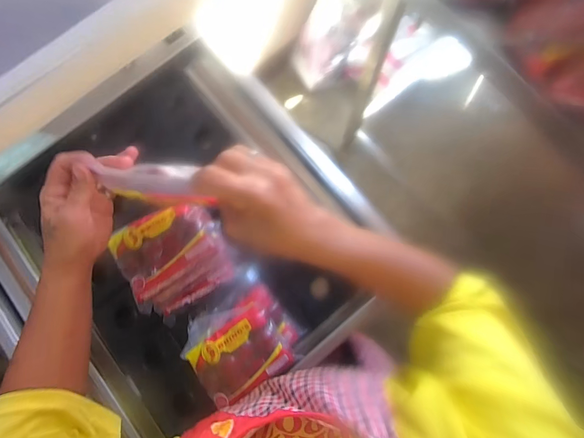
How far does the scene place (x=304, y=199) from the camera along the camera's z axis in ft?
0.88

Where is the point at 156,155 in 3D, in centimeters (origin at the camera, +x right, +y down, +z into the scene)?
(-26.8, -12.5, 62.6)

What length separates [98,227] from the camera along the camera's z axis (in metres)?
0.35

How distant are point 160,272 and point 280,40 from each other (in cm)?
119.1

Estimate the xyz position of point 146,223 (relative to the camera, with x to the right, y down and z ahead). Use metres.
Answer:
(-0.210, 0.006, 0.459)

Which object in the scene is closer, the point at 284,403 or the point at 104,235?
the point at 284,403

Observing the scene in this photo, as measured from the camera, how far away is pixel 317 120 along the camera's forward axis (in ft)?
4.55

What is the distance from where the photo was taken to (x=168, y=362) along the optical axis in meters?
0.53

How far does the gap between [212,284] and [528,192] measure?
0.94m

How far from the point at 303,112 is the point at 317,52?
241mm

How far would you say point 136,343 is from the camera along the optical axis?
53.3 centimetres

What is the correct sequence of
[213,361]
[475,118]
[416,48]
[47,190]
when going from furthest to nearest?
1. [416,48]
2. [475,118]
3. [213,361]
4. [47,190]

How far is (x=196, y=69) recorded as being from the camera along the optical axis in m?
0.57

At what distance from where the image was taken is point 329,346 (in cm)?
47.1

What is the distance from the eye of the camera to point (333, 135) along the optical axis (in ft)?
4.50

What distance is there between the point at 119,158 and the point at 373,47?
2.328ft

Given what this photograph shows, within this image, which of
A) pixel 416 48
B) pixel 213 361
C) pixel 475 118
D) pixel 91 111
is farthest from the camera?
pixel 416 48

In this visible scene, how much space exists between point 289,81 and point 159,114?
2.949ft

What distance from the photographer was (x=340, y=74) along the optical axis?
1.25 metres

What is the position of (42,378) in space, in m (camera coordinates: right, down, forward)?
(-0.249, 0.159, 0.317)

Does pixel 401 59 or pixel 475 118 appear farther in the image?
pixel 401 59

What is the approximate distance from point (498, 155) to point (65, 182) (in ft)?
3.87

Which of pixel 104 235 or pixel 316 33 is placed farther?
pixel 316 33
